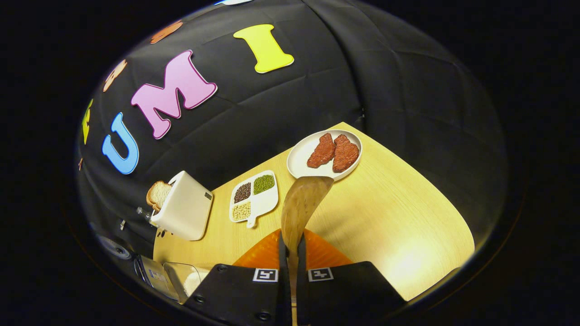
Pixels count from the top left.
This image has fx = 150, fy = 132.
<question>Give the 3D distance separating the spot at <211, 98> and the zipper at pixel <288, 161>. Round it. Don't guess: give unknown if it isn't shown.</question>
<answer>unknown</answer>
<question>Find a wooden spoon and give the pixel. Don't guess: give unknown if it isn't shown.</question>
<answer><302, 203></answer>
